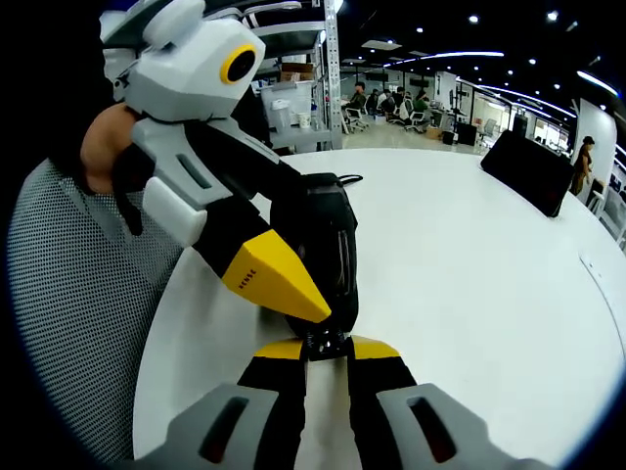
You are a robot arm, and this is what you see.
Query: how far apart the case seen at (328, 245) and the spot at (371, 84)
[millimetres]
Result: ~5929 millimetres
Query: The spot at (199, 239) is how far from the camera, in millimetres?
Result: ~72 millimetres
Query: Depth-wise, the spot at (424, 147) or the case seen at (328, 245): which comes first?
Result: the case seen at (328, 245)
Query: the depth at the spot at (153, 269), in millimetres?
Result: ~171 millimetres
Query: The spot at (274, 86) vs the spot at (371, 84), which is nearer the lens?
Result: the spot at (274, 86)
